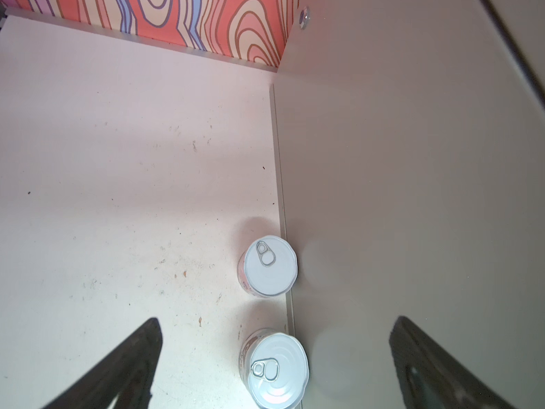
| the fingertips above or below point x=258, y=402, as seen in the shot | above |
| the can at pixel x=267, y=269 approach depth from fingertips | 7 inches |
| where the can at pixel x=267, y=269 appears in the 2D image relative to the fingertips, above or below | above |
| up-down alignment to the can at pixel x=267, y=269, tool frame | down 5 inches |
